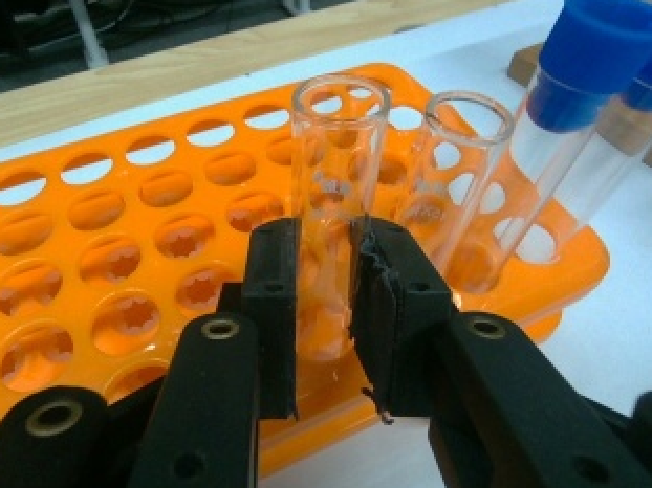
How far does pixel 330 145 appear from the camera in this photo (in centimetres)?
6.6

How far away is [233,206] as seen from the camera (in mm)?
142

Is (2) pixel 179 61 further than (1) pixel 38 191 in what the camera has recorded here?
Yes

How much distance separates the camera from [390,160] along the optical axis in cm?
15.7

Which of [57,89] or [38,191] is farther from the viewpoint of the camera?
[57,89]

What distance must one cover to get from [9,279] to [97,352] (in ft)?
0.13

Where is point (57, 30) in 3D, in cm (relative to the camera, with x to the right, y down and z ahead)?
(-100.8, -80.5, 161.2)

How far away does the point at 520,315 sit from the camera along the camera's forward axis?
4.98 inches

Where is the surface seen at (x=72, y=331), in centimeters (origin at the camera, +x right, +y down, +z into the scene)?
(-6.5, 2.2, 11.0)

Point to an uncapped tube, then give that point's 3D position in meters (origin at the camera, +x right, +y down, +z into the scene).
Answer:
(332, 189), at (0.001, -0.008, 0.070)

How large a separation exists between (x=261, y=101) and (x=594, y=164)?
116mm

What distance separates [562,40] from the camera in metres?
0.08

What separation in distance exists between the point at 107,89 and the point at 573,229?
0.30 metres

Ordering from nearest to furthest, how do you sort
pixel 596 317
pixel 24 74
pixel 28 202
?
pixel 28 202 < pixel 596 317 < pixel 24 74

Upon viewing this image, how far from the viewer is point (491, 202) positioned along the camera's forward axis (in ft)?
0.34

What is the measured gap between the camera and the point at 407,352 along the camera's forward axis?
7.4 centimetres

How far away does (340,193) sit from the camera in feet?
0.23

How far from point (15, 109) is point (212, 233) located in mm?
241
